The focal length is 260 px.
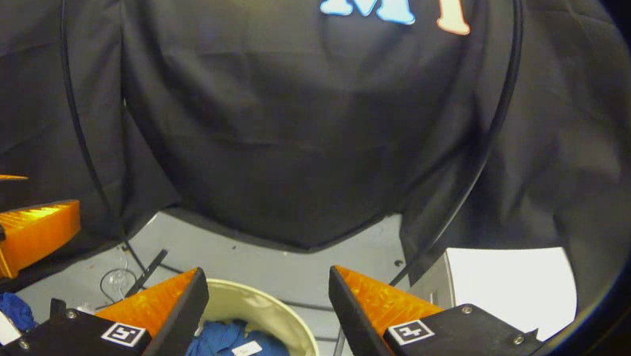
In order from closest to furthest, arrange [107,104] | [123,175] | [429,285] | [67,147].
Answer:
1. [429,285]
2. [67,147]
3. [107,104]
4. [123,175]

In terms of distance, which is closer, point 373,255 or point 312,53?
point 312,53

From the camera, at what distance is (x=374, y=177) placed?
1.121m

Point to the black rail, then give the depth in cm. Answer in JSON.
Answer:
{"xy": [71, 104], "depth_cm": 36.9}

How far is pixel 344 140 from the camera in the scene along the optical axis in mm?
973

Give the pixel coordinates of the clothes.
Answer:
(234, 351)

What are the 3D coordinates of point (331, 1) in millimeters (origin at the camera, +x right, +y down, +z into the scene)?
(95, -718, 731)

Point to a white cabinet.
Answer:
(513, 279)

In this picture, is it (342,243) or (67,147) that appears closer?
(67,147)

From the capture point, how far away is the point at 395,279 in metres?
0.588

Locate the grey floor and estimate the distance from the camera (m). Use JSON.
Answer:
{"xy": [266, 259], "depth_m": 1.062}

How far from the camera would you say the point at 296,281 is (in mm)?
997

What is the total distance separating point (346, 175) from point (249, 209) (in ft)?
1.489

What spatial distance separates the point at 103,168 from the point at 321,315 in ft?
3.616

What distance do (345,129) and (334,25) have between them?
17.49 inches

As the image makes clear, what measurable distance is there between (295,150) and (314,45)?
45.3 cm

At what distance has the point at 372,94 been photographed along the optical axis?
35.17 inches

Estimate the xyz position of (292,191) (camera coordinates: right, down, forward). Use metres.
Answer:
(-0.093, 0.063, 1.064)

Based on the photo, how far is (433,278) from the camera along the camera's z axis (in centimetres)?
52.0

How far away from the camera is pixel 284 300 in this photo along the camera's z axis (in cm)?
90.0

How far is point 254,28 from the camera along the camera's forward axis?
769mm
